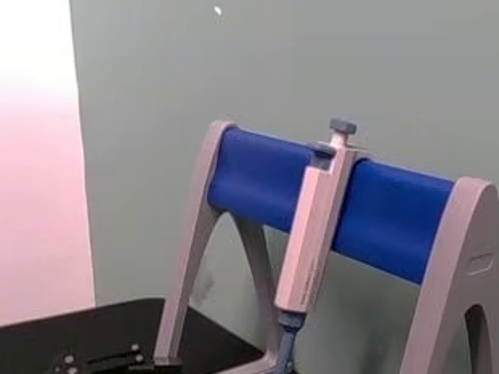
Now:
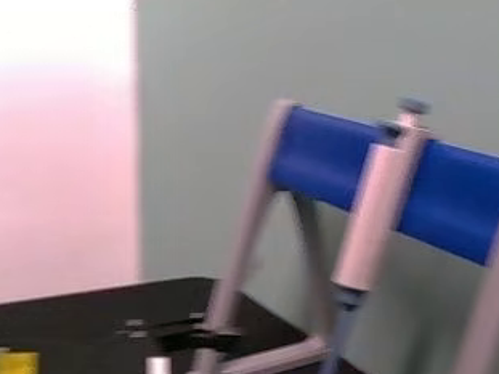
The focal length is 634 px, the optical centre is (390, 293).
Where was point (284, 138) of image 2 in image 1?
[220, 159]
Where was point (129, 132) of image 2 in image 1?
[72, 153]
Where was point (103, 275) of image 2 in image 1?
[53, 300]
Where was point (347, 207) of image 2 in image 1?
[286, 229]
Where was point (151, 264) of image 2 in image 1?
[102, 286]
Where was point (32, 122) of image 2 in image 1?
out of view
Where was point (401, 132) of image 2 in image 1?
[331, 153]
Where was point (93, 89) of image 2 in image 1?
[33, 111]
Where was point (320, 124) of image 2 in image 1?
[254, 144]
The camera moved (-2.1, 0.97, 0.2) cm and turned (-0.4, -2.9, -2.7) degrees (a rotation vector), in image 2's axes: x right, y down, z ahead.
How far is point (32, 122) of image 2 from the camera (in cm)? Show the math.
Same point in image 1: out of view, so can't triangulate
Depth by eye ≈ 94.0 cm
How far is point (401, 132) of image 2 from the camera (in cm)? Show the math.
Same point in image 1: (331, 153)
Lens distortion: small
Without the rotation = (331, 153) rotated by (0.4, 2.9, 2.7) degrees = (370, 147)
Shift in x = 370 - 401 = -31 px
Pixels from centre = 370 - 390 = -20 px
Depth = (focal length * move right - pixels from centre * move ahead) / shift = (634 * (-2.1) - (-20) * 0.2) / (-31) = (-1331.4 - (-4)) / (-31) = -1327.4 / (-31) = 42.8 cm
